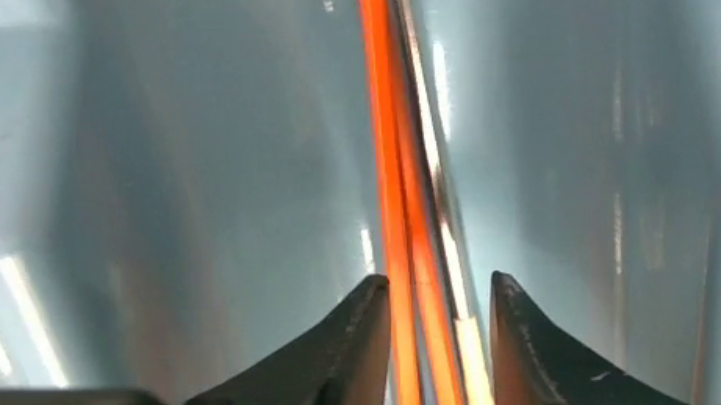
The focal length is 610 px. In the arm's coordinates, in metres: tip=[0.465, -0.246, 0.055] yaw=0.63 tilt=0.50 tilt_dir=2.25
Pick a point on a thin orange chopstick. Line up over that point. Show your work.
Thin orange chopstick: at (437, 333)
Where the gripper would land: (439, 254)
Error right in the picture ≈ -0.001 m
Error up in the picture ≈ -0.024 m
Picture right, in the arm's axes = (cos(yaw), sin(yaw)) = (cos(0.63), sin(0.63)) = (0.808, 0.589)
Picture up, in the arm's axes = (-sin(yaw), cos(yaw)) = (-0.589, 0.808)
Move = error right × picture right + error up × picture up = -0.001 × (0.808, 0.589) + (-0.024) × (-0.589, 0.808) = (0.013, -0.020) m
New position = tip + move = (0.465, -0.246) + (0.013, -0.020) = (0.478, -0.266) m
Distance to move = √(0.013² + (-0.020)²) = 0.024 m
Already lined up (within 0.02 m)? 0.024 ≥ 0.02, so no
